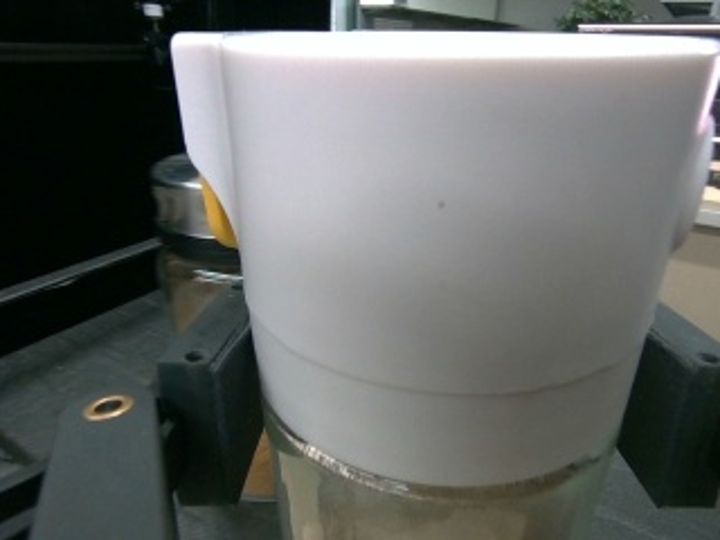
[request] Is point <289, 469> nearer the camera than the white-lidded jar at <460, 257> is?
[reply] No
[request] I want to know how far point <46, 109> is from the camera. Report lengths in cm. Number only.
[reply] 115.2
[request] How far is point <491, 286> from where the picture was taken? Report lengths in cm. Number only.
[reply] 5.0
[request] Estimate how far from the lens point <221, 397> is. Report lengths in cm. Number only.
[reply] 7.1
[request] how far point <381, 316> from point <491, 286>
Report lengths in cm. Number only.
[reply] 1.2
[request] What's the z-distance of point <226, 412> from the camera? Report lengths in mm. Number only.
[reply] 73
